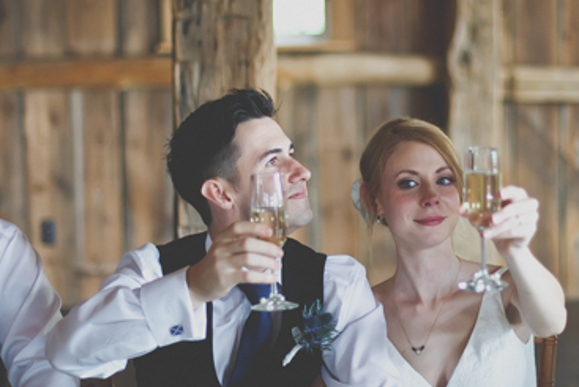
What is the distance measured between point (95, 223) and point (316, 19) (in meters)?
1.62

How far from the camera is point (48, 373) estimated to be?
82.3 inches

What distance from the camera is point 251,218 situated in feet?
5.53

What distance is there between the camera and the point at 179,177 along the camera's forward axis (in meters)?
2.11

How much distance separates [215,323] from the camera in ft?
6.50

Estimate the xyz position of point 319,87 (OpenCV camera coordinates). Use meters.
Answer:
(0.16, -0.56, 5.21)

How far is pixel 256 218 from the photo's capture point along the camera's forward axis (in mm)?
1679

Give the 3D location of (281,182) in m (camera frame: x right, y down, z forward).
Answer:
(-0.01, -0.02, 1.68)

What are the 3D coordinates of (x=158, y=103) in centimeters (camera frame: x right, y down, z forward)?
(-70, -48, 534)

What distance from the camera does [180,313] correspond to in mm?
1758

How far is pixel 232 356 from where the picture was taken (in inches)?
78.1

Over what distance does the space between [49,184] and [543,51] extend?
2.75m

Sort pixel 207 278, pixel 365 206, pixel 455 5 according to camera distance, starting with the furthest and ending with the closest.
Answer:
1. pixel 455 5
2. pixel 365 206
3. pixel 207 278

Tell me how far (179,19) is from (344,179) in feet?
7.88

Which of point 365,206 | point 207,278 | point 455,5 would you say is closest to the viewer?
point 207,278

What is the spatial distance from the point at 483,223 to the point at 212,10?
1545 millimetres

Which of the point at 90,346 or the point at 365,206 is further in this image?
the point at 365,206

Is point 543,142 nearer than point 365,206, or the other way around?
point 365,206

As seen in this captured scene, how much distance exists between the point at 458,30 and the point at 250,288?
3160 millimetres

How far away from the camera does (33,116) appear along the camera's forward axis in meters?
5.44

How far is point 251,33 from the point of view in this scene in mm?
2981

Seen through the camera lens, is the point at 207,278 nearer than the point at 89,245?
Yes

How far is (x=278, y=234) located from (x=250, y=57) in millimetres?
1394
